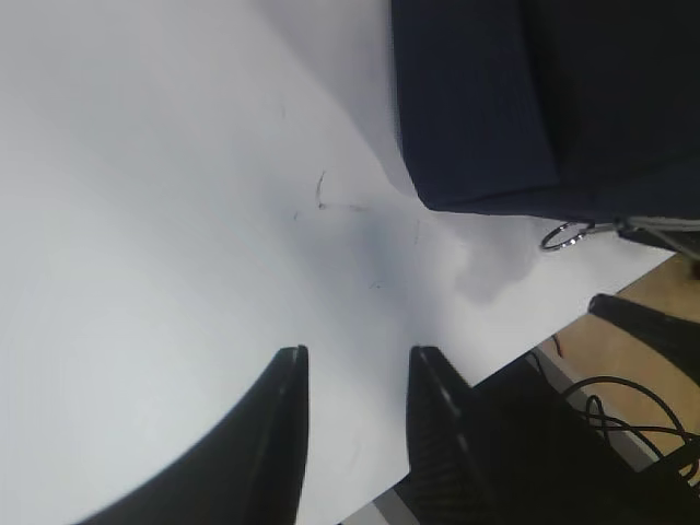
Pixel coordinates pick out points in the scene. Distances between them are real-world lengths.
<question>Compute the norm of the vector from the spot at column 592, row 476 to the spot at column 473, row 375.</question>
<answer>roughly 329 mm</answer>
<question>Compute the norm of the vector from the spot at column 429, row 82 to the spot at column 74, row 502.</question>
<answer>roughly 294 mm</answer>
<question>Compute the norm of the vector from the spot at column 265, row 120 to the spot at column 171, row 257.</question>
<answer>roughly 93 mm</answer>
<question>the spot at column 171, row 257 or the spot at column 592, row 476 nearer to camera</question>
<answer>The nearer one is the spot at column 171, row 257.</answer>
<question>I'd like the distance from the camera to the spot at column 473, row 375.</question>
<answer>Looks like 354 mm.</answer>
